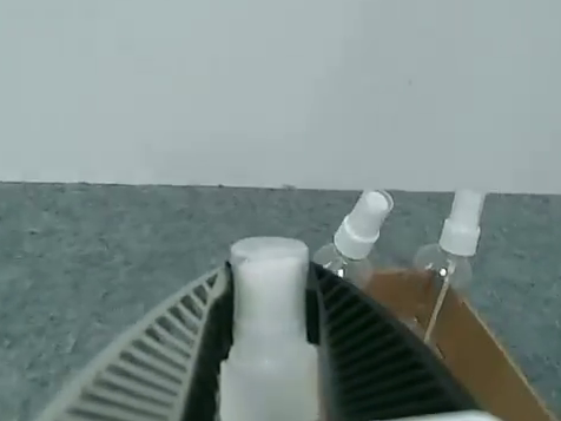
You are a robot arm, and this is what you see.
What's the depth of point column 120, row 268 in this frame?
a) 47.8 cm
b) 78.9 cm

a

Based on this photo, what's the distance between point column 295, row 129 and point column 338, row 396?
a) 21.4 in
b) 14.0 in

a

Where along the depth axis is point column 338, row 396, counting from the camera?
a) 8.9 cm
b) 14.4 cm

a

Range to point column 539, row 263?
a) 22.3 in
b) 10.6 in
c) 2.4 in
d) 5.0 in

a

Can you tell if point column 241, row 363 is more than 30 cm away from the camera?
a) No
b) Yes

a

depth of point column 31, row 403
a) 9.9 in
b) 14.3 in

b

